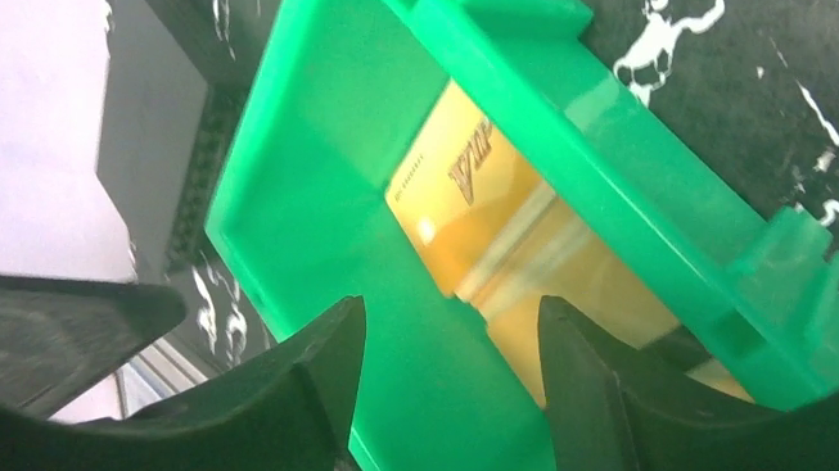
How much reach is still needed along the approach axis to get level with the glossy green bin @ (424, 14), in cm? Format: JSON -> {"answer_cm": 2.5}
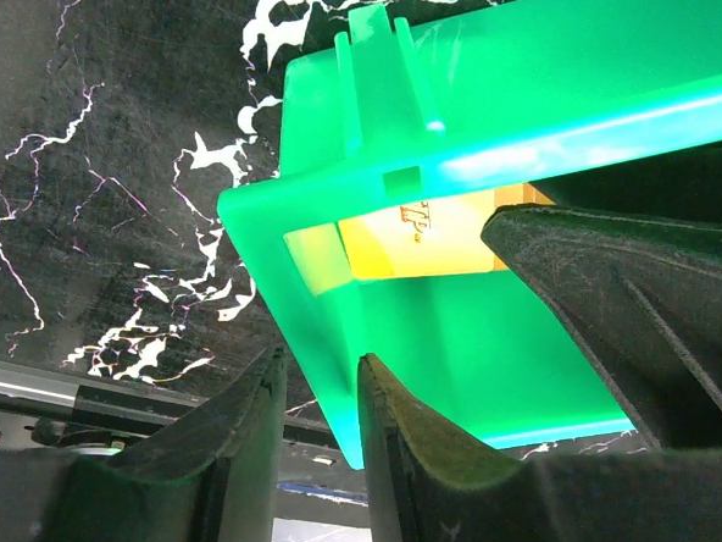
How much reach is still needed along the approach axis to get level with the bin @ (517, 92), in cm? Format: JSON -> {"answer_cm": 1.7}
